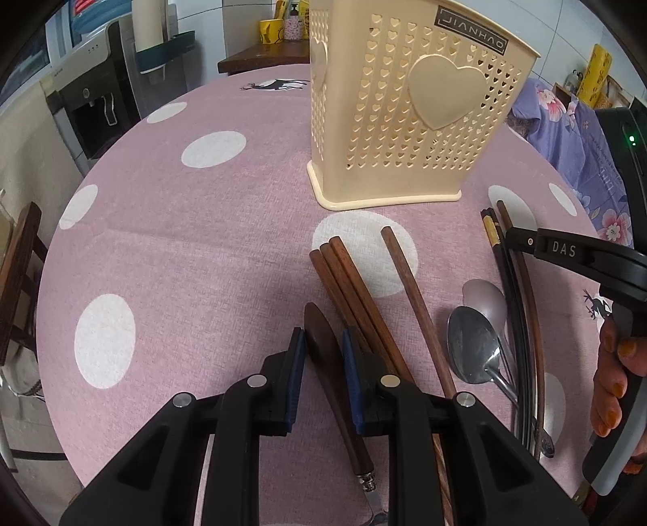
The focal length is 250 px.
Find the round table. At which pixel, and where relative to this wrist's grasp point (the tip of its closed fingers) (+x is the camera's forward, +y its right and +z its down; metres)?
[182, 242], offset (0.026, -0.101, -0.055)

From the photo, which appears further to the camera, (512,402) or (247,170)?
(247,170)

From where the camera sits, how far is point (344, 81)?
0.09 m

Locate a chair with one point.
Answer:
(15, 275)

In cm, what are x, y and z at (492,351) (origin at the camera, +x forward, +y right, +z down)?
(11.6, 10.0, 4.7)

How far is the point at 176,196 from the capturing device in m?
0.18

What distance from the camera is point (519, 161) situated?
26.7 cm

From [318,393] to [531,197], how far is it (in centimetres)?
32.8

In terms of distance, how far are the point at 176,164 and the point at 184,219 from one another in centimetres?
8.7

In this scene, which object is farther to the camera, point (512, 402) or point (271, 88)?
point (271, 88)

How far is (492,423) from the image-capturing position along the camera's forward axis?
0.05 meters

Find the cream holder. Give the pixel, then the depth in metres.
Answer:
(404,109), 0.112 metres

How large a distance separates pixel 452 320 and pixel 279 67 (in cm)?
53.8

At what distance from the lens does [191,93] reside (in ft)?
1.03

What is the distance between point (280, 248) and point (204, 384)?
9.6 cm

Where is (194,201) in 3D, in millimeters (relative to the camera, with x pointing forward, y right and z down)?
(177, -105, -56)

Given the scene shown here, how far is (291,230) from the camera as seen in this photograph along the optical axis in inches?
6.53

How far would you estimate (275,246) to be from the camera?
0.16 meters

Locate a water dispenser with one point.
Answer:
(93,96)

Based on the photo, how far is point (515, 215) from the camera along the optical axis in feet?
0.65
